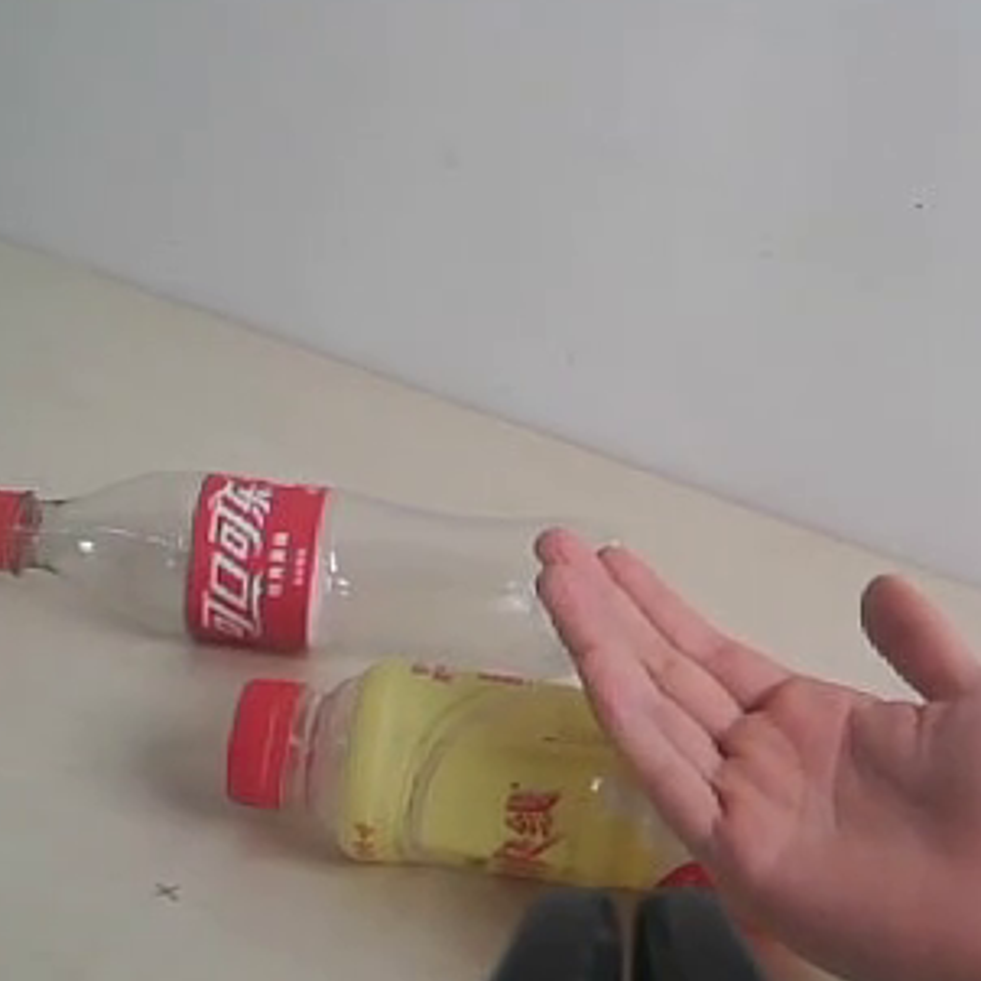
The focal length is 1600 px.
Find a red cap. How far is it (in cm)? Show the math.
Pixel: (258, 748)
Endpoints: (249, 805), (275, 681)
Span in the image = sqrt((275 - 249)^2 + (805 - 681)^2) = 127 px
Physical span ≈ 4.0 cm
Distance = focal length * physical span / span in the image = 1600 * 4.0 / 127 = 50.4 cm
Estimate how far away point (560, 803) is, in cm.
49.0
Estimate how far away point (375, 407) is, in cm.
82.8
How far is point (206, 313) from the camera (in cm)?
89.9
